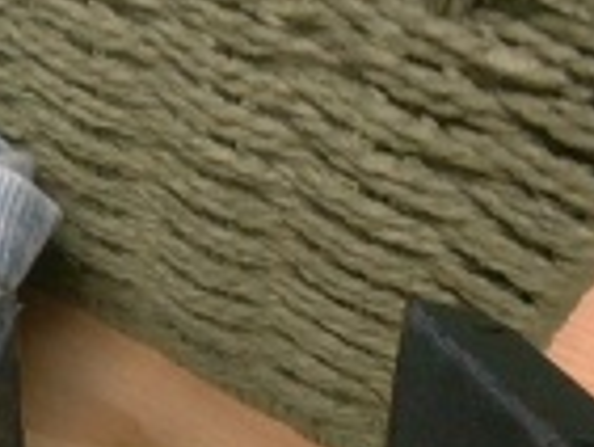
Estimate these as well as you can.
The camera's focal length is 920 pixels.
How far into the scene is the basket @ [364, 99], counting from the camera? [mm] Leave out the unit. -> 136
Camera distance of the point at [40, 347]? [mm] Leave out the unit. -> 204
How far does the camera sit from the point at [313, 280]? [mm] Leave out the unit. -> 165
Is the point at [351, 111] nearer to the camera than the point at [313, 406], or the other way round? -> point at [351, 111]
Between the point at [541, 86] and the point at [242, 406], which is at greater depth? -> point at [242, 406]
